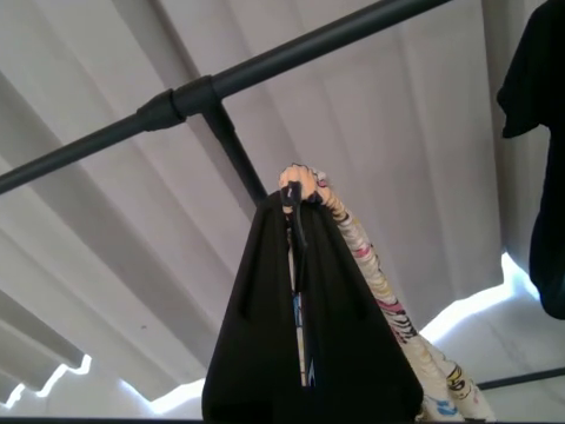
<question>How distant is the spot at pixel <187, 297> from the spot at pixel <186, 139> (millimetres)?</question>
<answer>562 mm</answer>
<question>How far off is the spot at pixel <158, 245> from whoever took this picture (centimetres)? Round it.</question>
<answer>98 cm</answer>
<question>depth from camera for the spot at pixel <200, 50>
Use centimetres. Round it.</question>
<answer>67 cm</answer>
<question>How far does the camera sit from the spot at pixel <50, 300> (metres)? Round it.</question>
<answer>1.06 m</answer>
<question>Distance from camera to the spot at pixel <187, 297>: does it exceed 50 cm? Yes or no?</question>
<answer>yes</answer>
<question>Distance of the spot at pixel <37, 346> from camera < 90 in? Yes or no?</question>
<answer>yes</answer>
